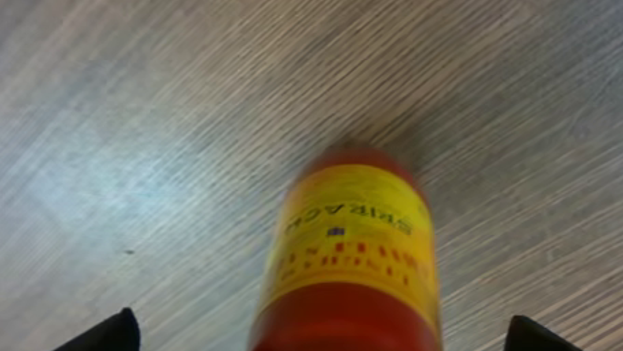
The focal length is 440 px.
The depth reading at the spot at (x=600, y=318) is 0.218 metres.
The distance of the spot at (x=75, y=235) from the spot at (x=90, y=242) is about 0.009 metres.
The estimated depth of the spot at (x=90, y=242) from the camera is 0.244 metres.
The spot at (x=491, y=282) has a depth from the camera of 0.220 metres.
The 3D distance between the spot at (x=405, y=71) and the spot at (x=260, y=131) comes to 0.073 metres.
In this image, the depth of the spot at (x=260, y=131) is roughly 0.214 metres.
